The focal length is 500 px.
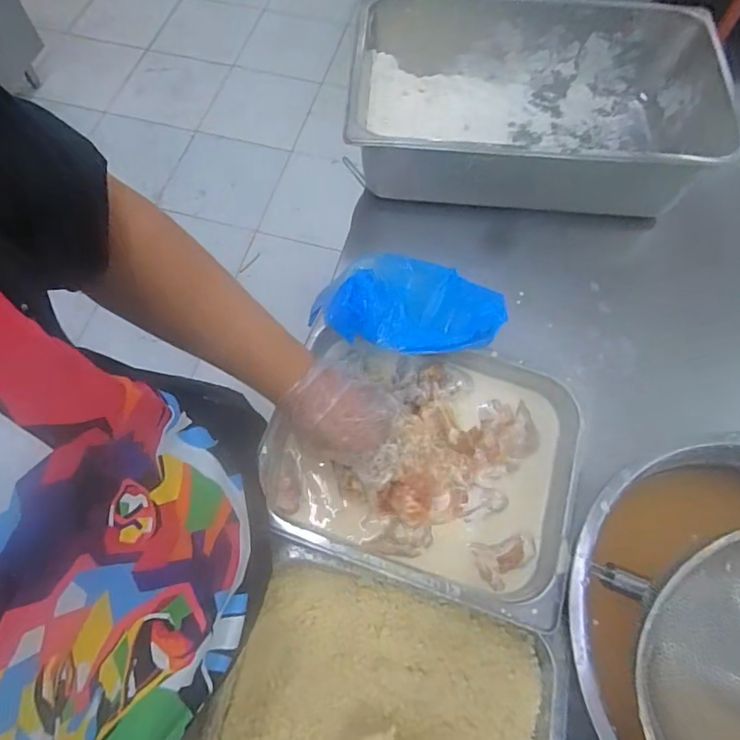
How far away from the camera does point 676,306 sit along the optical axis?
0.738 metres

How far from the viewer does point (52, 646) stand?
0.696 feet

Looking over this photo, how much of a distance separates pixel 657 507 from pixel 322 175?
1.578 meters

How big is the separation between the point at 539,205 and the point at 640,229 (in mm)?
166

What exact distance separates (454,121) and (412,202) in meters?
0.198

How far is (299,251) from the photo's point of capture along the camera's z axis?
1749mm

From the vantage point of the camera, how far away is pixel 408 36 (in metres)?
0.795

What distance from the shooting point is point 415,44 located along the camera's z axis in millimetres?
808

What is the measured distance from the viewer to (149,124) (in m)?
1.962

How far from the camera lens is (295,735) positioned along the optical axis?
48.6 centimetres

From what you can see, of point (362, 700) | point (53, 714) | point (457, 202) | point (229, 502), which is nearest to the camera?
point (53, 714)

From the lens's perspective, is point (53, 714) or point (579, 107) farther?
point (579, 107)

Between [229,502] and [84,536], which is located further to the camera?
[229,502]

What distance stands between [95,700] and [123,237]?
0.293 m

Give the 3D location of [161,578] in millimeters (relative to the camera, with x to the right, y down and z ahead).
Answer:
(-118, 117, 280)

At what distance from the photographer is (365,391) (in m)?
0.498

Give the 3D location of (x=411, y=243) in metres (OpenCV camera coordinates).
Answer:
(0.070, -0.216, 0.835)

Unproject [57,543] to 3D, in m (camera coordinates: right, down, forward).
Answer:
(-0.132, 0.073, 0.208)

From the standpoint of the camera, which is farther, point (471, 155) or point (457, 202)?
point (457, 202)

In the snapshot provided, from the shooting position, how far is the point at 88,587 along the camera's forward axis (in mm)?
232

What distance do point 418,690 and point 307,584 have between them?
0.146 metres

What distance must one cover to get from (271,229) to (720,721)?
5.497 ft

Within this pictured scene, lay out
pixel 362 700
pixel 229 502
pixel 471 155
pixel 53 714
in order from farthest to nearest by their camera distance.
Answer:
pixel 471 155 > pixel 362 700 > pixel 229 502 > pixel 53 714
